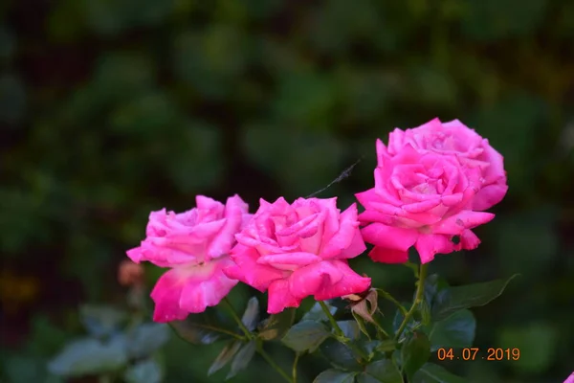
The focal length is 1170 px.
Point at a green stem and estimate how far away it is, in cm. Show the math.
Pixel: (416, 300)
Endpoints: (397, 340), (427, 264)
Span in pixels = sqrt((427 - 397)^2 + (340 - 264)^2) = 82 px
True span: about 5.3 cm
Depth = focal length * true span / span in pixels = 1170 * 5.3 / 82 = 75.6 cm
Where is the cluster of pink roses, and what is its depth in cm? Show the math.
Pixel: (322, 234)
Endpoints: (159, 280), (503, 173)
Span in pixels = sqrt((503 - 159)^2 + (280 - 173)^2) = 360 px
True span: about 22.8 cm
Depth = focal length * true span / span in pixels = 1170 * 22.8 / 360 = 74.1 cm
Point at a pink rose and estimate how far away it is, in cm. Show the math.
Pixel: (298, 251)
Endpoints: (224, 270), (364, 245)
Span in pixels = sqrt((364 - 224)^2 + (270 - 245)^2) = 142 px
True span: about 8.7 cm
Depth = focal length * true span / span in pixels = 1170 * 8.7 / 142 = 71.7 cm
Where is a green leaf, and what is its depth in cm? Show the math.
Pixel: (470, 297)
Endpoints: (434, 311), (518, 274)
Span in pixels = sqrt((518 - 434)^2 + (311 - 274)^2) = 92 px
True span: about 6.1 cm
Depth = focal length * true span / span in pixels = 1170 * 6.1 / 92 = 77.6 cm
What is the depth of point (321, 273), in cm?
70.6
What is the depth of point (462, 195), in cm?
72.6
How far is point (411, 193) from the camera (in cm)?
72.7
